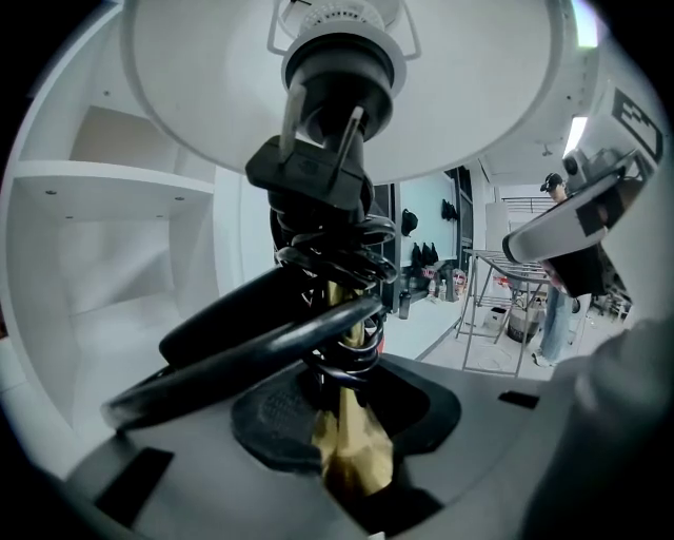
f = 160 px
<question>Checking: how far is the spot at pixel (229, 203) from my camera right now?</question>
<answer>35.9 centimetres</answer>
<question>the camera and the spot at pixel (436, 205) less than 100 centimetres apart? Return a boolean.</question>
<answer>false</answer>
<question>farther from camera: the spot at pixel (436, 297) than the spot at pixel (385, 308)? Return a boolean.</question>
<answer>true</answer>
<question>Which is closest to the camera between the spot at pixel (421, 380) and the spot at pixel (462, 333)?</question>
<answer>the spot at pixel (421, 380)</answer>
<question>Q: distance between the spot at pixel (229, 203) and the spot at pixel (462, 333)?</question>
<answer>211.6 centimetres</answer>
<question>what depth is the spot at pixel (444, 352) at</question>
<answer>118.4 centimetres</answer>
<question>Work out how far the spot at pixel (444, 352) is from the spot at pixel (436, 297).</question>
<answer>56.6 centimetres</answer>
